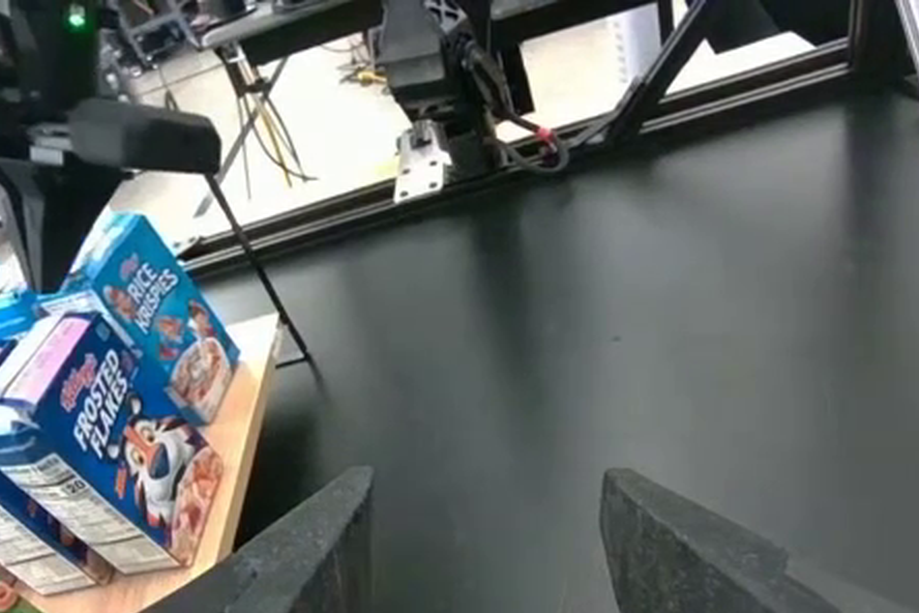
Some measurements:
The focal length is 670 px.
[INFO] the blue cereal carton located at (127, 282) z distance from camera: 37.7 centimeters
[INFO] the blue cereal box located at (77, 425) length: 12.2 centimeters
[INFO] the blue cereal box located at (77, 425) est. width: 8.3 centimeters
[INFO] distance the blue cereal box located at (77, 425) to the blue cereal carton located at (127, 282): 11.7 centimeters
